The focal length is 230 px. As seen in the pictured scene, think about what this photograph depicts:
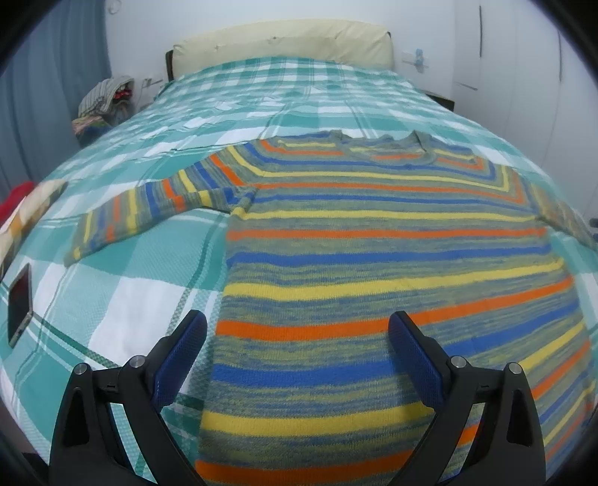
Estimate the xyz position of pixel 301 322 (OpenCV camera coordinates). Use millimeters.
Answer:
(3, 42, 126)

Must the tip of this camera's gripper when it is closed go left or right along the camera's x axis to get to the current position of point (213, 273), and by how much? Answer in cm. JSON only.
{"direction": "left", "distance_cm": 6.0}

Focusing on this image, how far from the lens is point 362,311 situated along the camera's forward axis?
128mm

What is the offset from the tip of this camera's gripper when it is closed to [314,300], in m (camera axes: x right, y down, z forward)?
(0.011, -0.003, 0.006)

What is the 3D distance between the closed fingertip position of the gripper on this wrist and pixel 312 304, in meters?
0.011

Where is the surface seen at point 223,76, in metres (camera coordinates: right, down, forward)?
(-0.461, -1.078, 1.097)

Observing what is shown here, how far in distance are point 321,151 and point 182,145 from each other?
0.264 m

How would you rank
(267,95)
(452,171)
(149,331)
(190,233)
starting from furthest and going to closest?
(267,95) → (452,171) → (190,233) → (149,331)

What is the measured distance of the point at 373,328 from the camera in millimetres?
120

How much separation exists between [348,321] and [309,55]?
1667mm

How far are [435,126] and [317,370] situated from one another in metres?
0.547

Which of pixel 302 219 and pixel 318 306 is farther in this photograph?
pixel 302 219

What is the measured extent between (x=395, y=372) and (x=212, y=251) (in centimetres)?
15.4

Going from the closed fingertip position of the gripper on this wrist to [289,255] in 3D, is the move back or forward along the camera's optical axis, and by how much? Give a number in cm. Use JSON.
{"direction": "forward", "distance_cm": 3.3}

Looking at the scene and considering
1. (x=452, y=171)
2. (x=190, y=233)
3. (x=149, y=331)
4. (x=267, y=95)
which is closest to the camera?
(x=149, y=331)

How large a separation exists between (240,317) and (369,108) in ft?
1.829

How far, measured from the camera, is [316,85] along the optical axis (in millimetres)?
930

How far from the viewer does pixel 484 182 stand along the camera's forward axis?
0.777 ft

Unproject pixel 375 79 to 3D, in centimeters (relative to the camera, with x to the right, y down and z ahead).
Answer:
(47.2, -100.9, 104.4)

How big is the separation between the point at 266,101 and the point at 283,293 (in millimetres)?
745

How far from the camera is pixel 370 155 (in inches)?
11.16

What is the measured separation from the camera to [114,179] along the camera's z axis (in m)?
0.303

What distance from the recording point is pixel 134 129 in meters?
0.716

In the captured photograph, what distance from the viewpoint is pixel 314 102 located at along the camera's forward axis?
557 millimetres

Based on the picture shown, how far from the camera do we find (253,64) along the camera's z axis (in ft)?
3.645

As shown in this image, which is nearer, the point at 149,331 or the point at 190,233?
the point at 149,331

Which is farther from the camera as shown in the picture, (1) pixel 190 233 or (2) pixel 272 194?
(2) pixel 272 194
